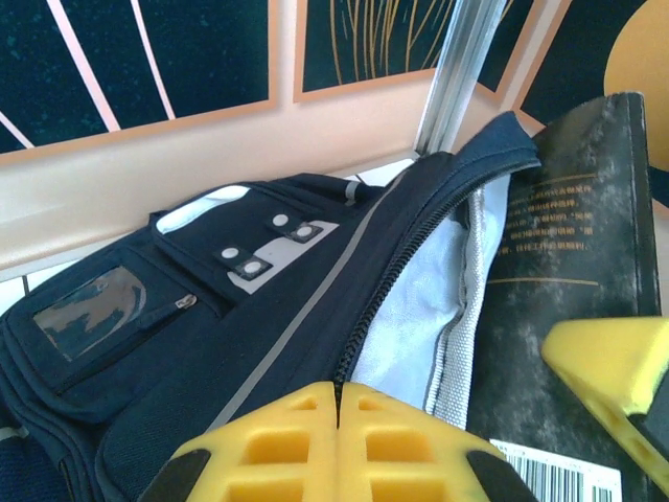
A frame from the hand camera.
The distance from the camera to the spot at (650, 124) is 41 cm.
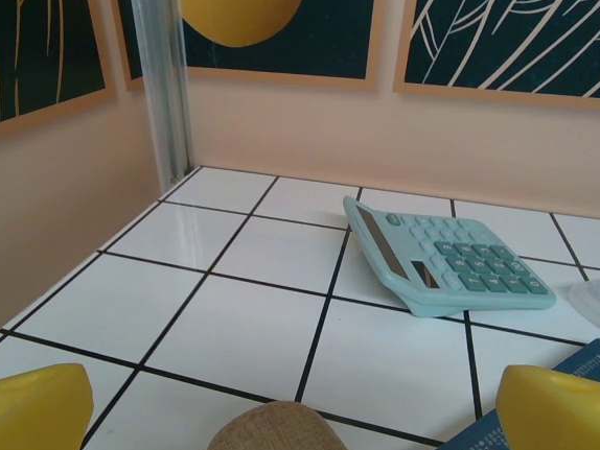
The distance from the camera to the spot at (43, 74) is 33 cm.
